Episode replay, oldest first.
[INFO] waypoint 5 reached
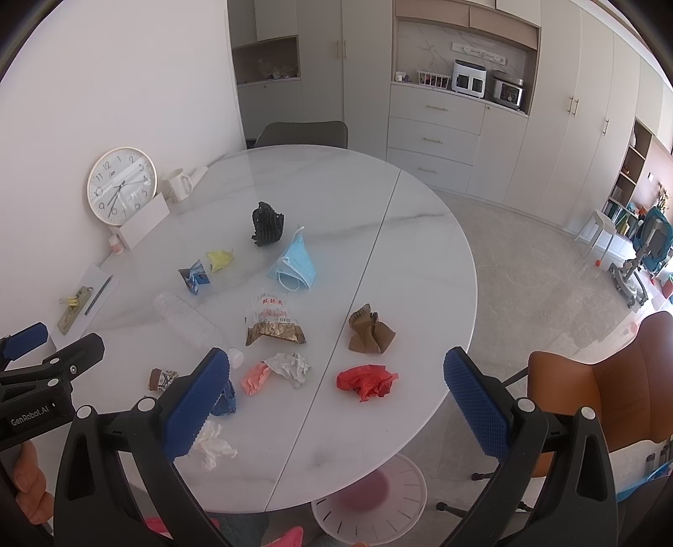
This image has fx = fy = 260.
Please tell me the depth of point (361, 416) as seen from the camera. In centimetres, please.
The camera is 34.5 cm from point (361, 416).
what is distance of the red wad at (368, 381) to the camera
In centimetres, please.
Depth: 33.9 cm.
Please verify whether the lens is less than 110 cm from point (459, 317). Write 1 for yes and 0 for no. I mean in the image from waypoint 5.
1
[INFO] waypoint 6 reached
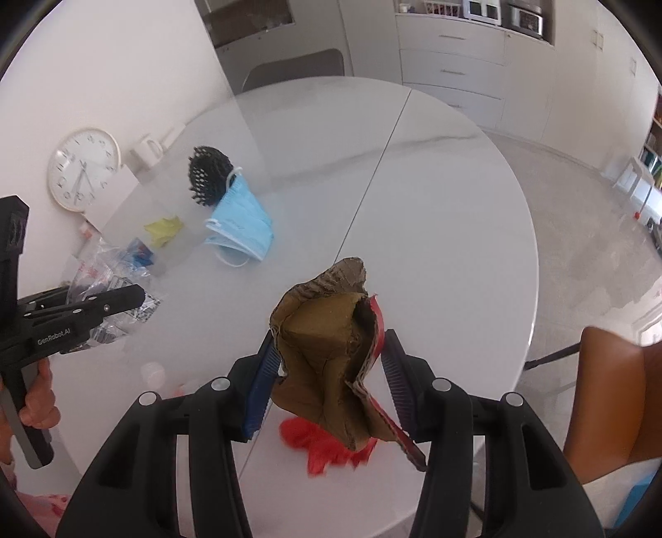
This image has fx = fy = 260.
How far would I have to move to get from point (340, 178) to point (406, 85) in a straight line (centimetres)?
It comes to 188.2 cm.
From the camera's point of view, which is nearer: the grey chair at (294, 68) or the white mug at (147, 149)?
The white mug is in front.
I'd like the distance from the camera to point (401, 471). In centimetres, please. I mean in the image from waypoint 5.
It's about 49.6 cm away.
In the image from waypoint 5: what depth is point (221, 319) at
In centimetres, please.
The camera is 46.6 cm from point (221, 319).
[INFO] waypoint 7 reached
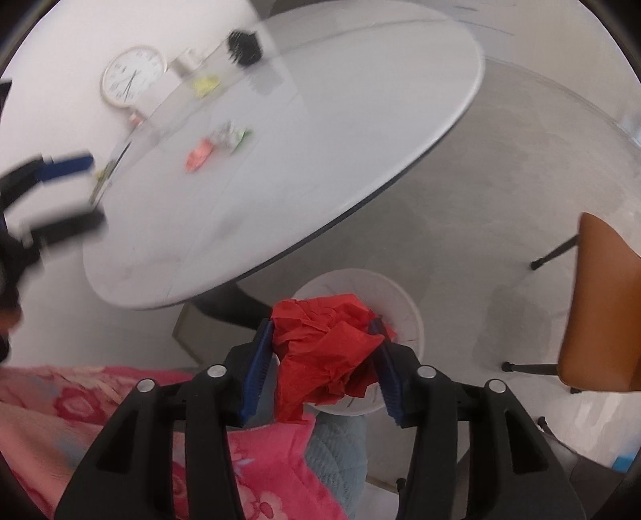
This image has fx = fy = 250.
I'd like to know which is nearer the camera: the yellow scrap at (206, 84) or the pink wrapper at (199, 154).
It looks like the pink wrapper is nearer.
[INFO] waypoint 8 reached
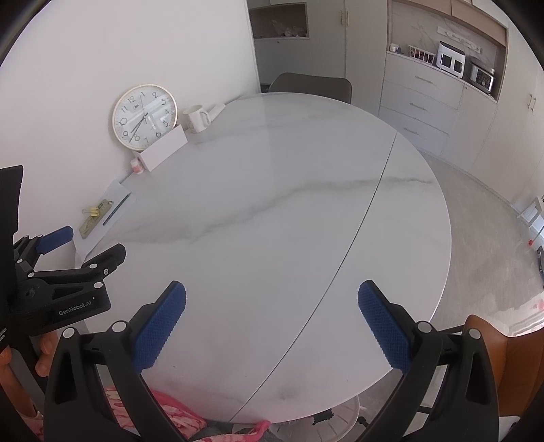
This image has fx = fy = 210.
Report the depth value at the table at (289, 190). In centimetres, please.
Close to 52.0 cm.
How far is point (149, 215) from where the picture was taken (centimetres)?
53.1 cm, roughly.
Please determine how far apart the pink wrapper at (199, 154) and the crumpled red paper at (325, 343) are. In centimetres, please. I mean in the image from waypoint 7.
Estimated: 33.1 cm.
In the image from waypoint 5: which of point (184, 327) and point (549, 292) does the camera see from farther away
point (549, 292)
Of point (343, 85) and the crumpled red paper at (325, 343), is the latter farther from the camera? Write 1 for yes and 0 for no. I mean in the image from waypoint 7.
0
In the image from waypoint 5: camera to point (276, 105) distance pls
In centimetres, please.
About 204.2 cm from the camera.
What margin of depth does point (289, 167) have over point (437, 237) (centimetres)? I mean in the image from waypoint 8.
My estimate is 18.3 cm.
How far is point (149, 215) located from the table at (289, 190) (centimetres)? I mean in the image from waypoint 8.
Somewhere around 39.8 cm.
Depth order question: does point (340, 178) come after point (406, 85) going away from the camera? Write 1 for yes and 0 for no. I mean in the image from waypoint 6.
0
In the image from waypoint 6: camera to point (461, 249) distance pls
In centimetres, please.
Its depth is about 26.7 cm.
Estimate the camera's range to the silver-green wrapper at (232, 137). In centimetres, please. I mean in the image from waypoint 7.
28.5 cm, roughly.
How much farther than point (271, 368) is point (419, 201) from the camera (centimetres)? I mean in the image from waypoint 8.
The gap is 16.3 cm.
